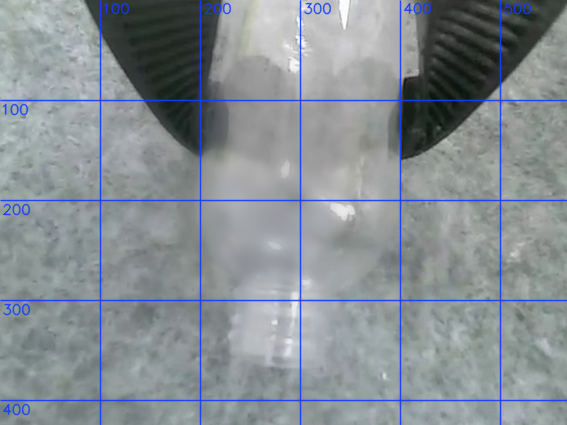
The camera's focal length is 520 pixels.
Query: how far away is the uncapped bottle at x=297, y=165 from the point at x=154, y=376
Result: It comes to 0.057 m.
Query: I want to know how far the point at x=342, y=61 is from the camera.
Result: It's roughly 0.133 m from the lens.
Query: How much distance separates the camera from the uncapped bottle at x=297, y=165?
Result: About 0.123 m.
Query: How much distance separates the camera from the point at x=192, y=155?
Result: Roughly 0.135 m from the viewpoint.
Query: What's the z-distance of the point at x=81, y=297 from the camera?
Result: That's 0.123 m.
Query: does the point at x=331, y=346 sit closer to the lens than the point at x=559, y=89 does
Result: yep
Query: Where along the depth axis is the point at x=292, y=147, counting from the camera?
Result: Approximately 0.125 m.
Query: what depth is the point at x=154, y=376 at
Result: 0.114 m from the camera.
